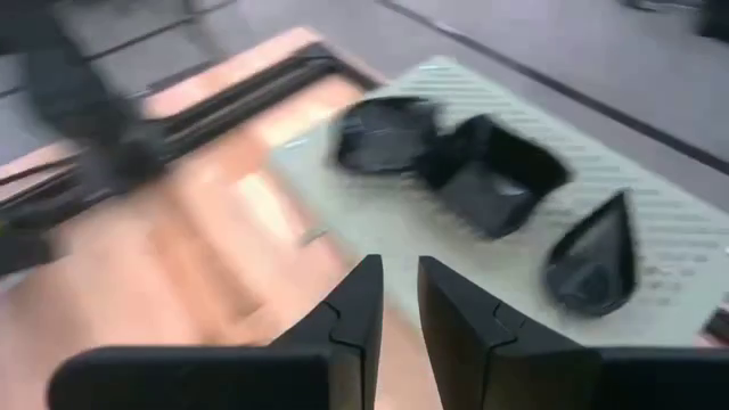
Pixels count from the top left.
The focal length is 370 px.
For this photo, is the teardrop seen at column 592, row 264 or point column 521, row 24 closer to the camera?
teardrop seen at column 592, row 264
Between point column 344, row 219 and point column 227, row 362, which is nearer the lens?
point column 227, row 362
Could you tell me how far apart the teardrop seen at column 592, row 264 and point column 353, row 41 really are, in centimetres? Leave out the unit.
220.9
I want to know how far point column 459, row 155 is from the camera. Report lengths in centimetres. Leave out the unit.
27.9
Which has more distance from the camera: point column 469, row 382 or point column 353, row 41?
point column 353, row 41
